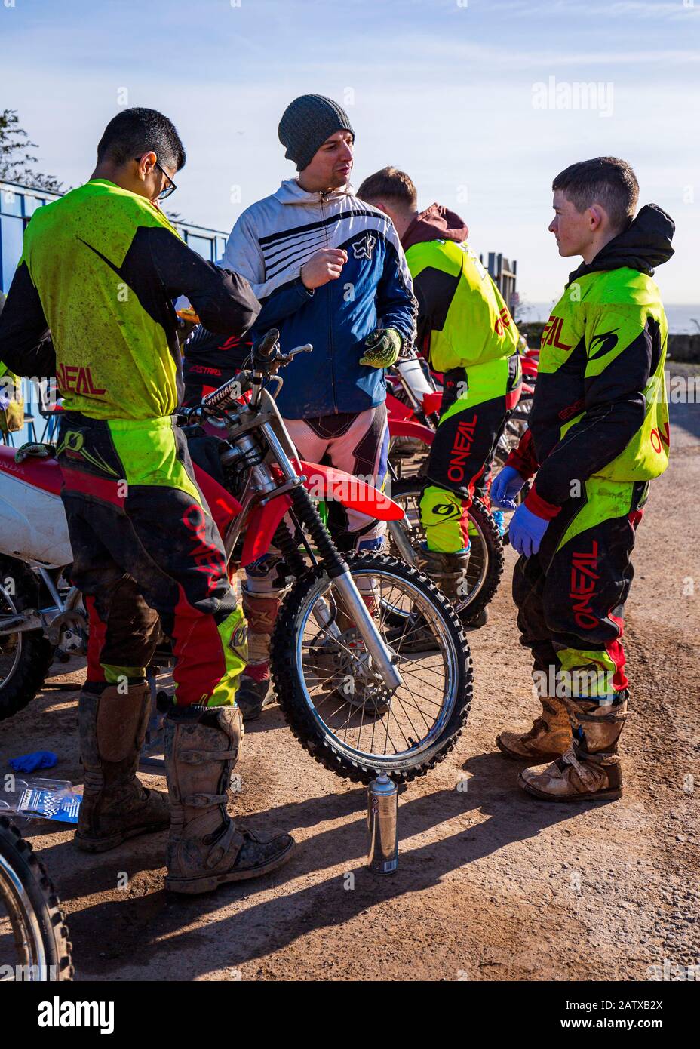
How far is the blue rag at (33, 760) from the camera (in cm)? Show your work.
Edges: (10, 769), (57, 756)
Actual size ≈ 19.0 cm
Apparent size = √((57 − 10)² + (769 − 756)²) = 49 px
Focal length ≈ 1000 px
Depth = focal length × actual size ÷ apparent size = 1000 × 19.0 ÷ 49 = 387.8 cm
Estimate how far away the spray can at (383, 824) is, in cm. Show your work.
Edges: (382, 775), (383, 875)
Actual size ≈ 30.9 cm
Apparent size = √((383 − 382)² + (875 − 775)²) = 100 px
Depth = focal length × actual size ÷ apparent size = 1000 × 30.9 ÷ 100 = 309.0 cm
